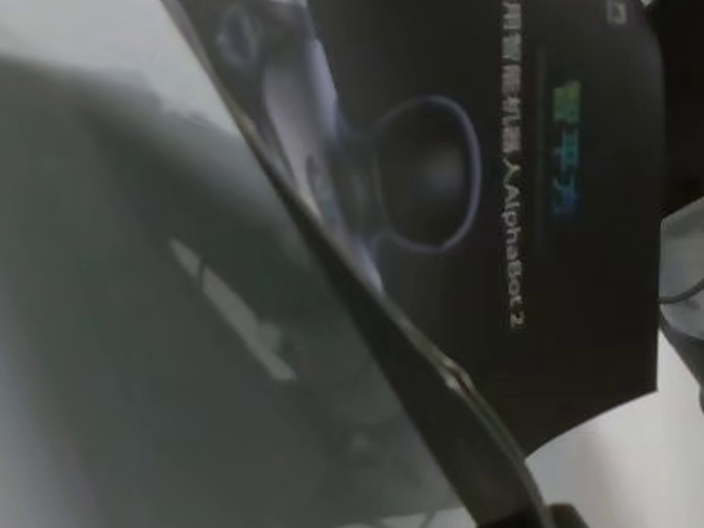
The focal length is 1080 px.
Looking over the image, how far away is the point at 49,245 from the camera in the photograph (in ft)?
0.69

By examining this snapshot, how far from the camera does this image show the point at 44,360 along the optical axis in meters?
0.20

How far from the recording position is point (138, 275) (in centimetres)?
23.3

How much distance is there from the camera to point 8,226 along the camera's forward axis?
0.20 meters

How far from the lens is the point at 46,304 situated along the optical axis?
8.05 inches

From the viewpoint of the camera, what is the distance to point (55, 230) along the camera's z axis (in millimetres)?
212

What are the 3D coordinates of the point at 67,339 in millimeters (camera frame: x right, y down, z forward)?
(-55, 14, 208)

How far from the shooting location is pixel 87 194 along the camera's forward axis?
224 mm

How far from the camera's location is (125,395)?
21.8cm

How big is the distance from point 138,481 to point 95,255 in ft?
0.15

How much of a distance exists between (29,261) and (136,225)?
37 mm

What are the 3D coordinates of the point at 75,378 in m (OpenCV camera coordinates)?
(-0.054, 0.022, 0.207)

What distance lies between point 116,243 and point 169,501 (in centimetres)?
5.6

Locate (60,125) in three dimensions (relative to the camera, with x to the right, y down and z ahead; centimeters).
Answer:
(-6.0, -2.8, 22.2)

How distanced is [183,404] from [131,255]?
1.35 inches

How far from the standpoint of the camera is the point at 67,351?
20.7 cm

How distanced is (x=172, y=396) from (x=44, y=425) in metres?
0.04
